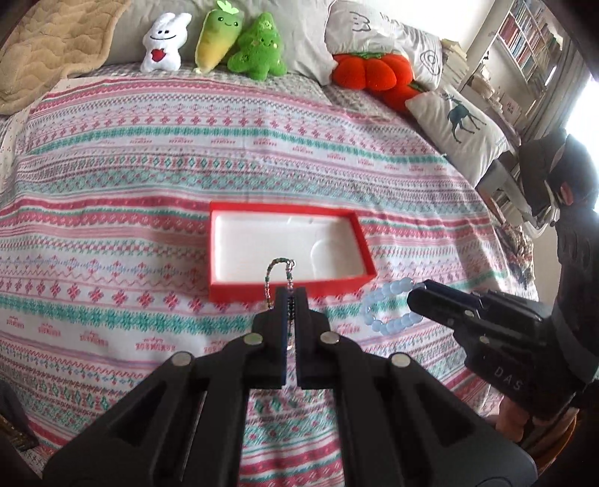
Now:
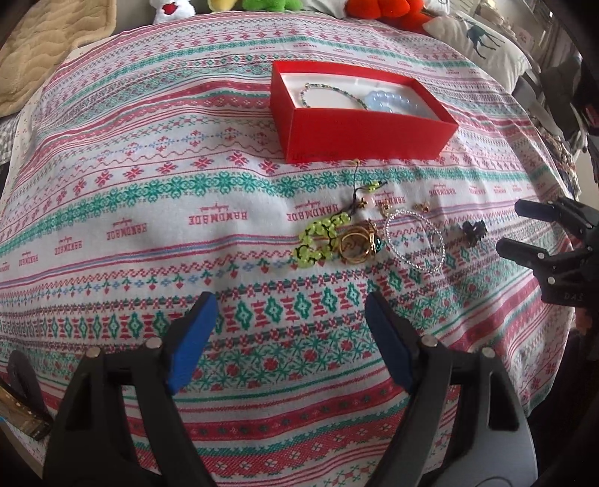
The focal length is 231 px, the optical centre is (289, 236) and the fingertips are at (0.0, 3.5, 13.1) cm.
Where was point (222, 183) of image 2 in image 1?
[158, 324]
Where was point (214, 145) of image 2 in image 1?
[155, 281]
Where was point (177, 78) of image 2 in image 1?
[135, 181]
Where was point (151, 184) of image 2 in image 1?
[109, 313]
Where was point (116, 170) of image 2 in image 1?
[83, 287]
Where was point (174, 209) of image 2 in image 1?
[126, 337]
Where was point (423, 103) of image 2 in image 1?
[354, 240]
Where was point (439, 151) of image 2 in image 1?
[358, 287]
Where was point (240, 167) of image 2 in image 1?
[172, 310]
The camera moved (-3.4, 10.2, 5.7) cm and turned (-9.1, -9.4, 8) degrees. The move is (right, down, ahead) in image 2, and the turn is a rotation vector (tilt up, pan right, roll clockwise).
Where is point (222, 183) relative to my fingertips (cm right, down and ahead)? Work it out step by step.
In image 1: (158, 324)
Lens distortion: too large to triangulate
Estimated depth ≈ 15.1 cm
Right of the camera ≈ -4.6 cm
Down from the camera ≈ -3.6 cm
Offset = (right, down, depth) − fingertips = (-4.6, -3.6, 15.1) − (0.0, 3.5, 13.1) = (-4.6, -7.1, 2.0) cm
If I closed now, would that point be between the fingertips? no
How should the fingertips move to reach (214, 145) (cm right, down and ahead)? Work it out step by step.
In image 1: (155, 281)
Lens distortion: too large to triangulate
Estimated depth ≈ 17.0 cm
Right of the camera ≈ -6.1 cm
Down from the camera ≈ -7.4 cm
Offset = (right, down, depth) − fingertips = (-6.1, -7.4, 17.0) − (0.0, 3.5, 13.1) = (-6.1, -10.9, 3.9) cm
If I closed now, would that point be between the fingertips? no
